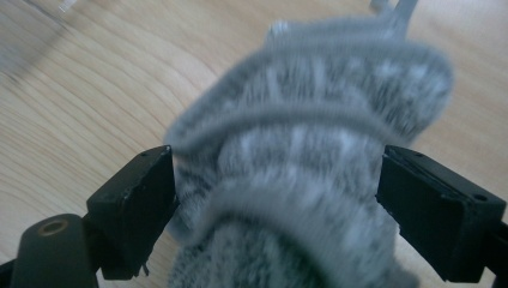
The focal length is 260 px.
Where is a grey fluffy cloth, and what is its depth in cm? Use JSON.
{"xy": [332, 117], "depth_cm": 12.4}
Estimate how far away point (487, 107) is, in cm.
14.1
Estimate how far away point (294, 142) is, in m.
0.12
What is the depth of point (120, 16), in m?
0.17
